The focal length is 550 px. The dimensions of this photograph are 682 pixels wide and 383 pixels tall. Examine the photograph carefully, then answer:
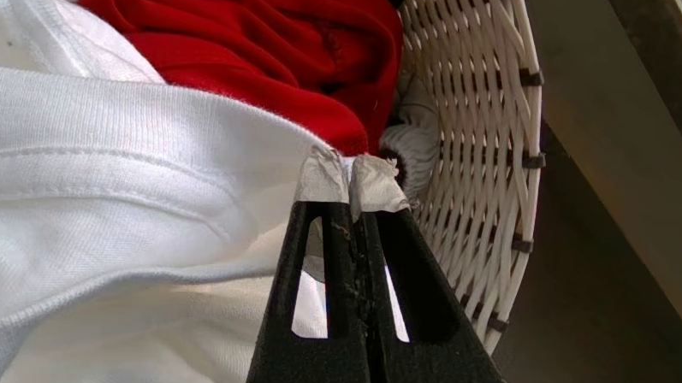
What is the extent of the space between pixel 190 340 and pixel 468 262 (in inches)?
7.17

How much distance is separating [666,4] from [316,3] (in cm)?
28.7

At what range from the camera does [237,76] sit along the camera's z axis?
0.19 metres

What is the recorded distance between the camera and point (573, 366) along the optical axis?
33.49 inches

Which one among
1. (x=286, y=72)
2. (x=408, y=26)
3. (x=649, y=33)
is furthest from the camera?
(x=649, y=33)

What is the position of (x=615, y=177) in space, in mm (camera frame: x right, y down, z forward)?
(304, -16, 638)

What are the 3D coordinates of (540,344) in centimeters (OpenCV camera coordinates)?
(28.1, 21.8, 80.7)

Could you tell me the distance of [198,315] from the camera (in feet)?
0.44

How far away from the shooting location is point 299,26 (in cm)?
22.9

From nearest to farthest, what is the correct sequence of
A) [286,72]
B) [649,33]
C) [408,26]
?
[286,72] < [408,26] < [649,33]

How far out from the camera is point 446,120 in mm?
308

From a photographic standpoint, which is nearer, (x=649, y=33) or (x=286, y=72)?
(x=286, y=72)

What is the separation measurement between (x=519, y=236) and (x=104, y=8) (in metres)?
0.20

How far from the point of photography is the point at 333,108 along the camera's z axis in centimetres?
22.5

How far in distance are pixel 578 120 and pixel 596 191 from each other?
0.446 feet

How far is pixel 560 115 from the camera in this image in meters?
0.61

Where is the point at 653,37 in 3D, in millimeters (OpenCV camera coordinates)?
(230, -115, 425)

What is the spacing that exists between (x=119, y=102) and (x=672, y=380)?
1.11 meters

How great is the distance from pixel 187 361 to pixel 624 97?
1.616 feet

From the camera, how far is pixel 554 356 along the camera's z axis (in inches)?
32.60

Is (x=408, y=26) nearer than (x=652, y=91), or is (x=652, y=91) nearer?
(x=408, y=26)

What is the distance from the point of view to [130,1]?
16.8 centimetres
